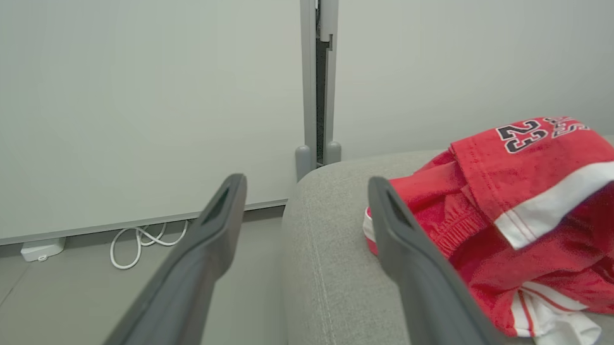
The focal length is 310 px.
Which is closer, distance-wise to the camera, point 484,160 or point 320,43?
point 484,160

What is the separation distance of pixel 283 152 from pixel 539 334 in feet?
2.059

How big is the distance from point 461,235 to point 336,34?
20.93 inches

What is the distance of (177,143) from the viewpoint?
71.6 cm

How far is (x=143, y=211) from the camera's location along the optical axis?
2.619 feet

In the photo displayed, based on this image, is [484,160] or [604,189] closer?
[604,189]

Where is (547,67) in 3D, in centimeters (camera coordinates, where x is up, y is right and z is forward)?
(27.5, 62.9, 78.0)

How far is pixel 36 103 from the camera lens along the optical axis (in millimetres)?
610

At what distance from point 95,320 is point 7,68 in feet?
1.777

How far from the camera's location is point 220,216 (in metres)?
0.091

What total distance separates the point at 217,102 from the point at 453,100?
0.589m

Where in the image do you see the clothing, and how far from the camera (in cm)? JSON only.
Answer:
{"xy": [529, 221], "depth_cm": 22.0}

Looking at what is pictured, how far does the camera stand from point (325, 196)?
1.434 feet

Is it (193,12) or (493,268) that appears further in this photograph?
(193,12)

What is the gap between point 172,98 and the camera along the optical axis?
66.0 centimetres

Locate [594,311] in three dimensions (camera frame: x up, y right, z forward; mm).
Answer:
(-117, 240, 246)

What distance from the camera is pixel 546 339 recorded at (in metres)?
0.235

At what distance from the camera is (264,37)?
2.062 feet
